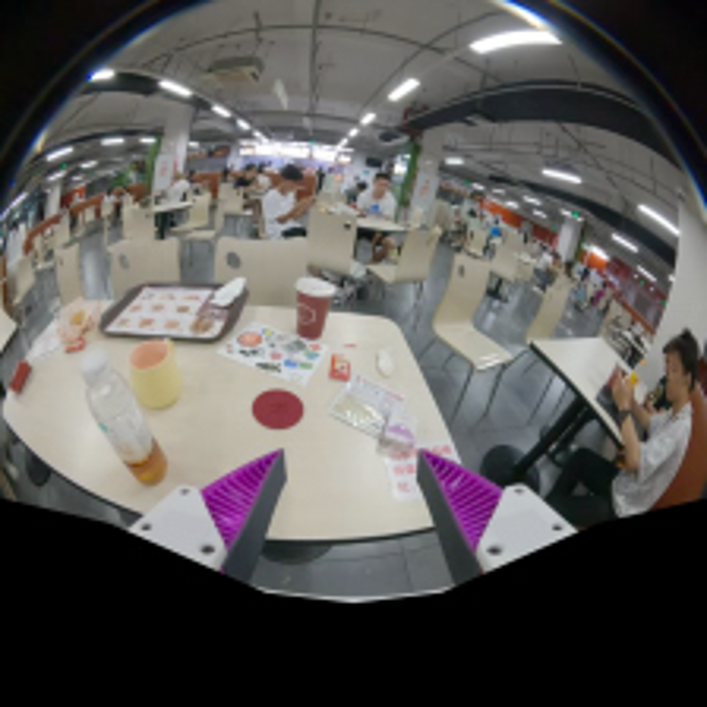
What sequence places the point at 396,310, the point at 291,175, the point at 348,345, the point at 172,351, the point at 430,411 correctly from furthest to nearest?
1. the point at 396,310
2. the point at 291,175
3. the point at 348,345
4. the point at 430,411
5. the point at 172,351

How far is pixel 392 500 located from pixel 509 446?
4.717ft

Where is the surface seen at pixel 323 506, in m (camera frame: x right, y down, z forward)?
(-0.041, 0.209, 0.332)

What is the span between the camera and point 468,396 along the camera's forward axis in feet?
6.113

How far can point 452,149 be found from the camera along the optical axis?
18.349ft

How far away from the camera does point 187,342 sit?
548mm

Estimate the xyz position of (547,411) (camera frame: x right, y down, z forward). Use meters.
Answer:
(1.629, 0.498, 1.860)

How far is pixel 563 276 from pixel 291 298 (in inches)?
199.69

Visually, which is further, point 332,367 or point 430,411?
point 332,367

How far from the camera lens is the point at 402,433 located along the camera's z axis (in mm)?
436

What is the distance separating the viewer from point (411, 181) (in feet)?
18.786

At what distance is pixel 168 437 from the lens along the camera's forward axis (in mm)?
352

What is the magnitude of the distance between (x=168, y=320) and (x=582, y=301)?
22.817ft

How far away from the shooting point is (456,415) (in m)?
1.678

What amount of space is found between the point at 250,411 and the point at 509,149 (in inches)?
279.58

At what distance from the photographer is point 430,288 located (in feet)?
11.657

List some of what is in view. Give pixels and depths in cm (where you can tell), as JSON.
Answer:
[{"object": "tray", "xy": [165, 310], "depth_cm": 61.5}, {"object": "flat round red coaster", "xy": [279, 408], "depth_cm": 46.0}, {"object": "red cup", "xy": [314, 307], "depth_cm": 59.6}, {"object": "clear bottle", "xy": [121, 418]}, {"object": "red label", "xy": [339, 367], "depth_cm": 58.3}, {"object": "yellowish cup", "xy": [156, 377], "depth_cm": 35.6}]
